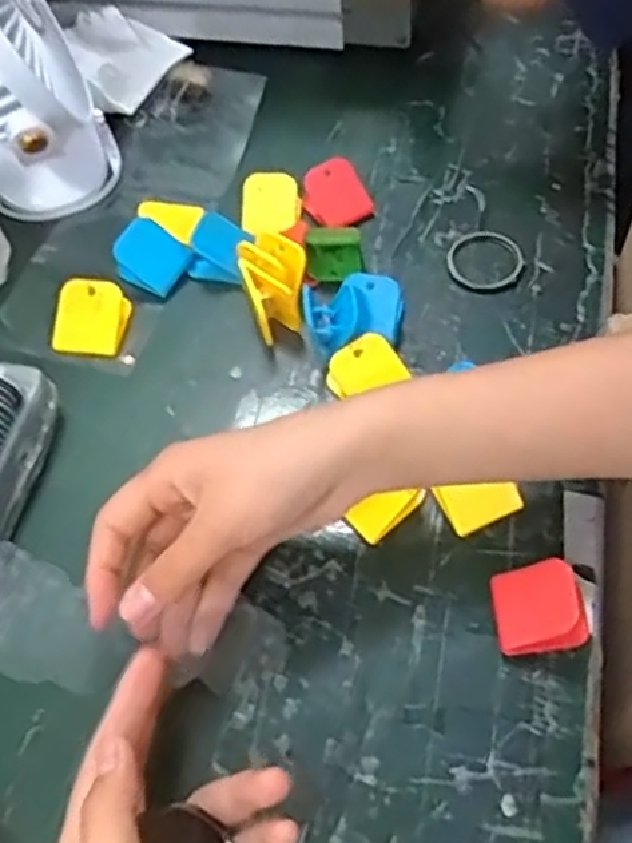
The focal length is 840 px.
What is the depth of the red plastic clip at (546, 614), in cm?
38.9
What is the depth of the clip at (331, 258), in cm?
51.4
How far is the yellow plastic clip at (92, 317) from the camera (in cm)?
49.9
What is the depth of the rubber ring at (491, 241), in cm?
52.4
